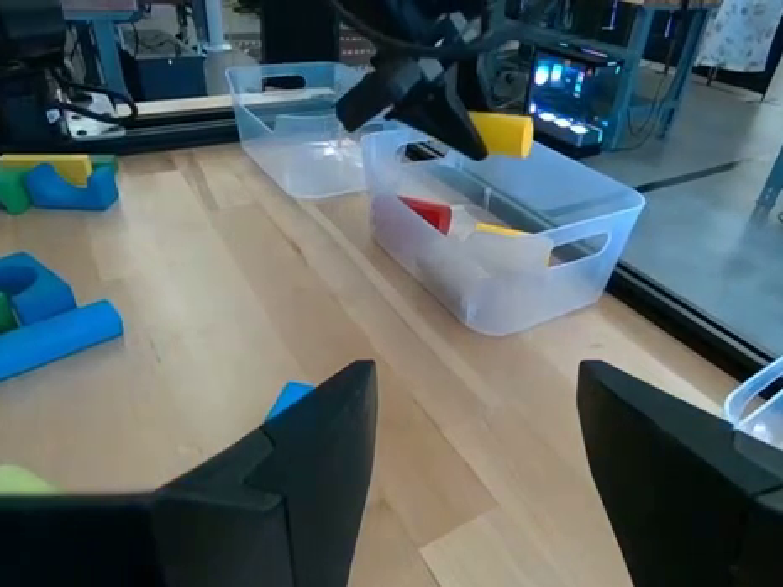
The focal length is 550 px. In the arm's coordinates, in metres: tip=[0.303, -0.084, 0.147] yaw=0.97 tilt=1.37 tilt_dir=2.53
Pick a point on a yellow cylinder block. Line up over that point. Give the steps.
Yellow cylinder block: pixel (503, 135)
Where the gripper would land: below the image
Error right in the image ≈ 0.049 m
Error up in the image ≈ 0.326 m
Image right, in the arm's axes = (cos(yaw), sin(yaw)) = (cos(0.97), sin(0.97)) = (0.565, 0.825)
Image up, in the arm's axes = (-sin(yaw), cos(yaw)) = (-0.825, 0.565)
Move = error right · image right + error up · image up = 0.049 · (0.565, 0.825) + 0.326 · (-0.825, 0.565) = (-0.241, 0.225) m
New position = tip + move = (0.303, -0.084) + (-0.241, 0.225) = (0.062, 0.141) m
Length of the move = √((-0.241)² + 0.225²) = 0.330 m
Lined up to begin with (within 0.02 m)? 0.330 ≥ 0.02, so no
